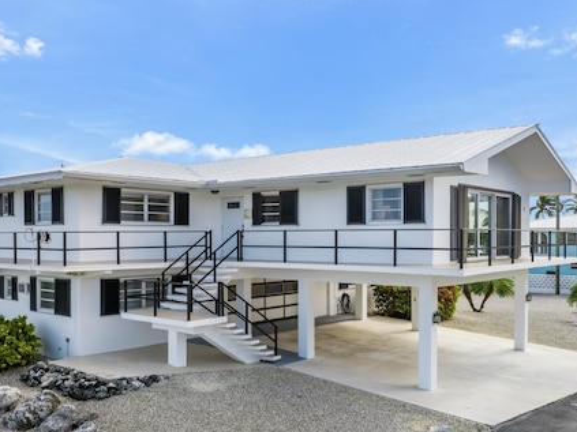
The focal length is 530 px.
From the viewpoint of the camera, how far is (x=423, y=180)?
44.5 ft

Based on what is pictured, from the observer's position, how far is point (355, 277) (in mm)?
14099

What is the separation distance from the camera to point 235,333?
1460 cm

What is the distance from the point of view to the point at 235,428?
982cm

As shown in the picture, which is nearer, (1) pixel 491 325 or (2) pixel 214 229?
(2) pixel 214 229

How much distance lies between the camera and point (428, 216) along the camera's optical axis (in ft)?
44.4

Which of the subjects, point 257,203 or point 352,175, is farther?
point 257,203

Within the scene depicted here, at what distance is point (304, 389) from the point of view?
12.5 meters

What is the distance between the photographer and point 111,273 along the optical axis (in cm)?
1502

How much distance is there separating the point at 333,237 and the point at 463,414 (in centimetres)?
576

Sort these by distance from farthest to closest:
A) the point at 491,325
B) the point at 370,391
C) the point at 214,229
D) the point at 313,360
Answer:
the point at 491,325 → the point at 214,229 → the point at 313,360 → the point at 370,391

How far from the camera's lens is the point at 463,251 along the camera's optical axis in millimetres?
12412

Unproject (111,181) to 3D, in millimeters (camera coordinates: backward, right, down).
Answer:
(-14791, -5047, -972)

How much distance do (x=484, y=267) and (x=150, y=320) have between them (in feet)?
27.9

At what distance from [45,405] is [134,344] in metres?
6.05

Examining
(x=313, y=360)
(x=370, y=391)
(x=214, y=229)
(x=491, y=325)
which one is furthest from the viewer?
(x=491, y=325)

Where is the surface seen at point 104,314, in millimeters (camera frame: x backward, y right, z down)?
(-15435, -5538, 2953)

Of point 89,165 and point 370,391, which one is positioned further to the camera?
point 89,165

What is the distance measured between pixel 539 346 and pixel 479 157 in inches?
360

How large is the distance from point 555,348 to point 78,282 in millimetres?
15503

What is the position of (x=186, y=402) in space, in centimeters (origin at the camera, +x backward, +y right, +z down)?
(-1108, -220, 401)

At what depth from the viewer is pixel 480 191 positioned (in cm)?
1587

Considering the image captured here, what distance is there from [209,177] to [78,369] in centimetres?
776
